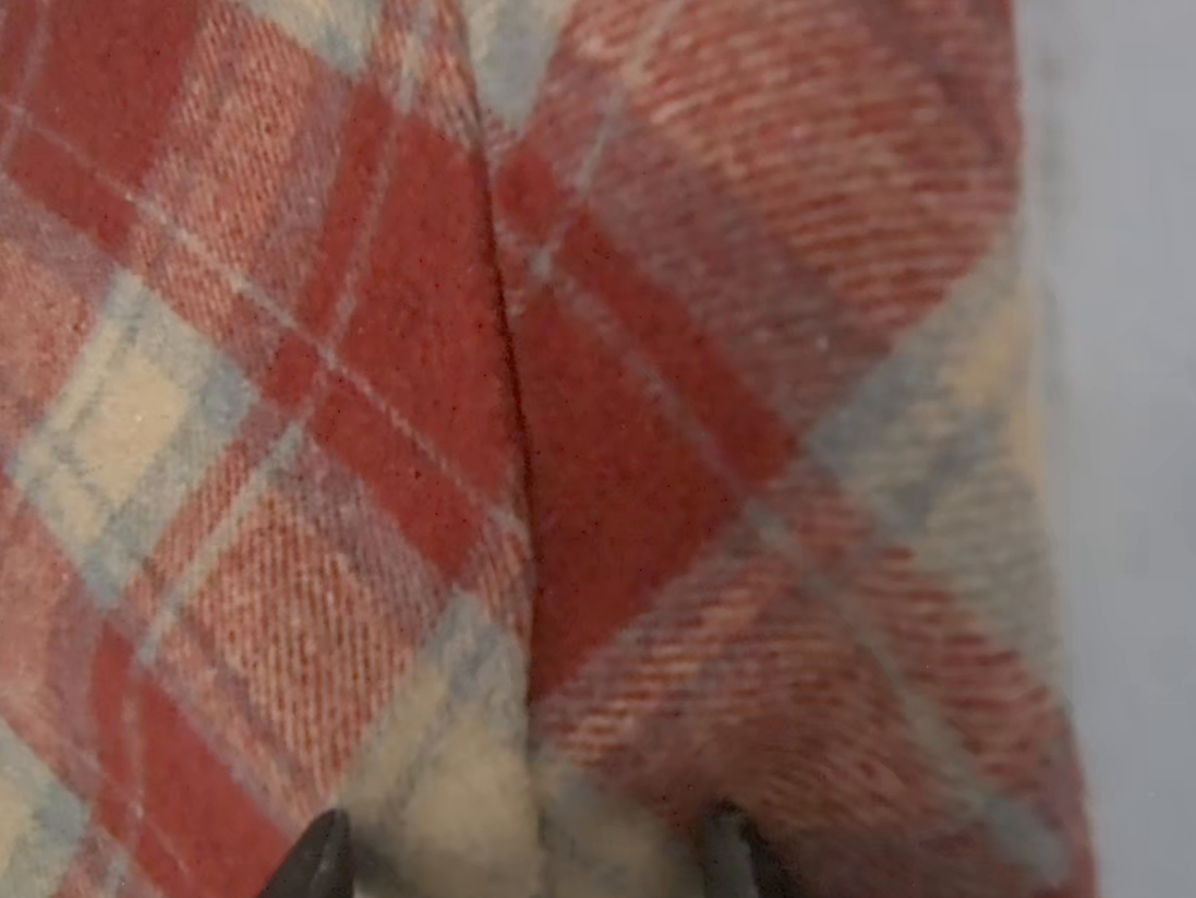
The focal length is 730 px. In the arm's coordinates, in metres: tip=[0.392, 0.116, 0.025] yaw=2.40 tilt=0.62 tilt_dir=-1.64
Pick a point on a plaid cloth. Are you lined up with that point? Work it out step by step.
Plaid cloth: at (328, 366)
Going straight down, the gripper lands at: (536, 848)
Error right in the image ≈ -0.031 m
Error up in the image ≈ 0.059 m
Image right, in the arm's axes = (cos(yaw), sin(yaw)) = (cos(2.40), sin(2.40)) = (-0.737, 0.675)
Image up, in the arm's axes = (-sin(yaw), cos(yaw)) = (-0.675, -0.737)
Move = error right × image right + error up × image up = -0.031 × (-0.737, 0.675) + 0.059 × (-0.675, -0.737) = (-0.017, -0.064) m
Goal = tip + move = (0.392, 0.116) + (-0.017, -0.064) = (0.375, 0.052) m
Length of the move = √((-0.017)² + (-0.064)²) = 0.066 m
Lined up (within 0.02 m)? 0.066 ≥ 0.02, so no
